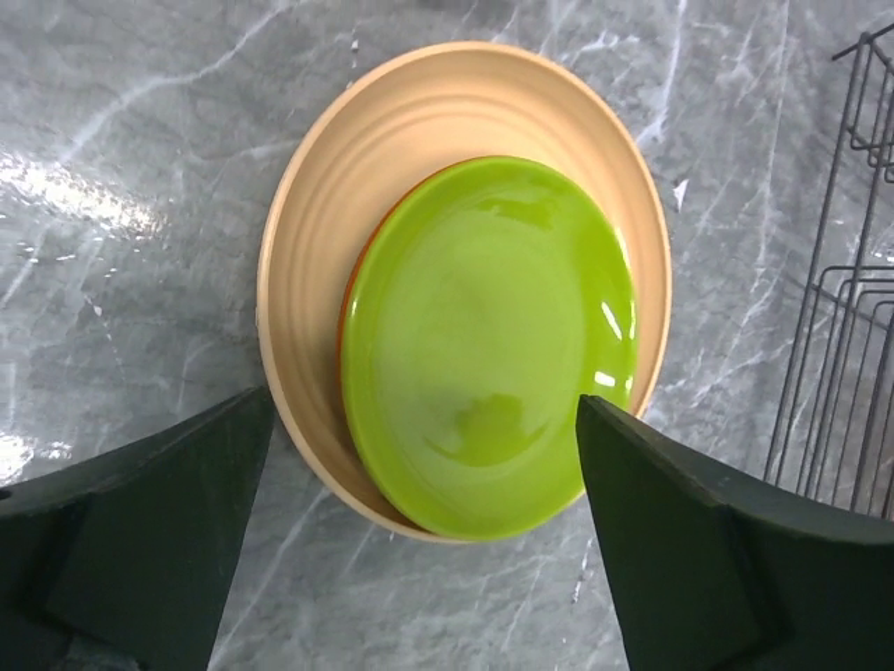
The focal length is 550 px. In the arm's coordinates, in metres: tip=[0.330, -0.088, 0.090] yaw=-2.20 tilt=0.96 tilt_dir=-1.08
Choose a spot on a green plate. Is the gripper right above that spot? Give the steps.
Green plate: pixel (489, 301)
Where the gripper would land: (363, 385)
Error right in the image ~ 0.056 m
Error up in the image ~ 0.030 m
Image right, in the arm's axes = (cos(yaw), sin(yaw)) = (cos(-2.20), sin(-2.20)) = (-0.589, -0.808)
Image up, in the arm's axes = (-sin(yaw), cos(yaw)) = (0.808, -0.589)
Move = error right * image right + error up * image up = 0.056 * (-0.589, -0.808) + 0.030 * (0.808, -0.589) = (-0.009, -0.063) m
Goal = tip + move = (0.330, -0.088) + (-0.009, -0.063) = (0.321, -0.151) m
Length of the move = sqrt((-0.009)**2 + (-0.063)**2) = 0.064 m
Lined up (within 0.02 m)? 0.064 >= 0.02, so no
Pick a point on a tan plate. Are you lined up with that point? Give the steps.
Tan plate: pixel (442, 105)
Where the gripper would land: (363, 385)
Error right in the image ~ 0.040 m
Error up in the image ~ 0.107 m
Image right, in the arm's axes = (cos(yaw), sin(yaw)) = (cos(-2.20), sin(-2.20)) = (-0.589, -0.808)
Image up, in the arm's axes = (-sin(yaw), cos(yaw)) = (0.808, -0.589)
Move = error right * image right + error up * image up = 0.040 * (-0.589, -0.808) + 0.107 * (0.808, -0.589) = (0.063, -0.095) m
Goal = tip + move = (0.330, -0.088) + (0.063, -0.095) = (0.393, -0.183) m
Length of the move = sqrt(0.063**2 + (-0.095)**2) = 0.114 m
Lined up (within 0.02 m)? 0.114 >= 0.02, so no
